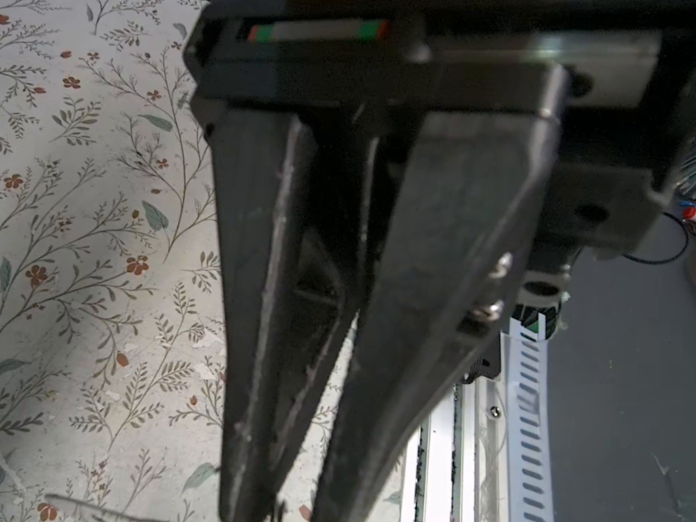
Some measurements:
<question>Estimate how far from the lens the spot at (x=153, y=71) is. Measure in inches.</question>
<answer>19.0</answer>
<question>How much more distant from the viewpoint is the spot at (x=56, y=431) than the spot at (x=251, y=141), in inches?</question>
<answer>6.8</answer>
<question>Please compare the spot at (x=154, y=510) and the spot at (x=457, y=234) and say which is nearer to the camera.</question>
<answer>spot at (x=457, y=234)</answer>
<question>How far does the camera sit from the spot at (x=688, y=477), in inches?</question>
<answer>18.1</answer>
